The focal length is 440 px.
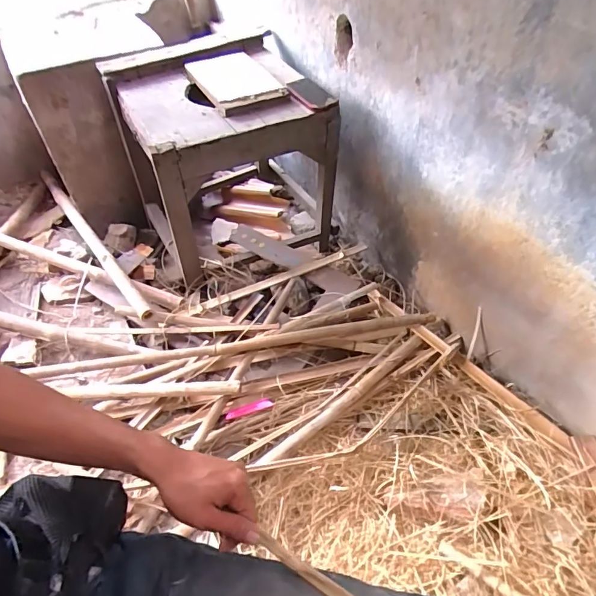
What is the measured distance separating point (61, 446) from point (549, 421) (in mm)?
842

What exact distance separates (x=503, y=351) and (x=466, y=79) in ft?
1.753

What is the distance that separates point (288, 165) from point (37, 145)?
0.834m

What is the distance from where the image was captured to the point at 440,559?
2.343ft

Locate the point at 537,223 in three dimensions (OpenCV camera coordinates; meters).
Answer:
(0.395, -0.122, 0.729)

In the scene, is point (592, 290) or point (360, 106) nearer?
point (592, 290)

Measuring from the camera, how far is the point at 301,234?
129.4 centimetres

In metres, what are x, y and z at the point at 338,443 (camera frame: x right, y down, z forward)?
(0.082, 0.297, 0.901)

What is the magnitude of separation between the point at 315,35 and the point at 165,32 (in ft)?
1.504

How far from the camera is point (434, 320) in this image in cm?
104.4

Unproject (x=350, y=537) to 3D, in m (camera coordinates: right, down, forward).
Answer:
(0.092, 0.423, 0.782)

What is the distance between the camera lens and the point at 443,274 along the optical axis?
0.994 meters

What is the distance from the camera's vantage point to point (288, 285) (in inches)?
43.79

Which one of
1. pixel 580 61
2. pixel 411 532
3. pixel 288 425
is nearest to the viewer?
pixel 580 61

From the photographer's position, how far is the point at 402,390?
966 millimetres

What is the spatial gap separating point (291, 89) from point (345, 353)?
2.062ft

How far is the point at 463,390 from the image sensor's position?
936 mm

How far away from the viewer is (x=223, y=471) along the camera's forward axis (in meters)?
0.473

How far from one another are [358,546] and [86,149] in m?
1.205

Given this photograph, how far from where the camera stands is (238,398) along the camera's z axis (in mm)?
945

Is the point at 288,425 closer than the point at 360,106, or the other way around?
the point at 288,425

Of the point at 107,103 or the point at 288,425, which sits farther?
the point at 107,103

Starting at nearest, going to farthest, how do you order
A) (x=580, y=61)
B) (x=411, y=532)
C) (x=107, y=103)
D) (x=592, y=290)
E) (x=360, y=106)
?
(x=580, y=61) → (x=592, y=290) → (x=411, y=532) → (x=360, y=106) → (x=107, y=103)
